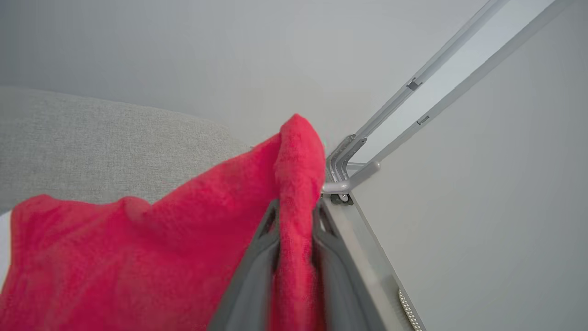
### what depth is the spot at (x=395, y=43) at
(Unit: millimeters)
roughly 587 millimeters

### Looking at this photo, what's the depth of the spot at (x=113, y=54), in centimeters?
roughly 42.3 centimeters

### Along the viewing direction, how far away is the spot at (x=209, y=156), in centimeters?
roughly 28.3 centimeters

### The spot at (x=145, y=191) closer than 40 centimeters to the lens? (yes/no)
yes

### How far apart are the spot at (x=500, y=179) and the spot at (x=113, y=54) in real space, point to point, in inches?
roughly 35.8 inches

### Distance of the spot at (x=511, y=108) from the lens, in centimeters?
roughly 54.7 centimeters

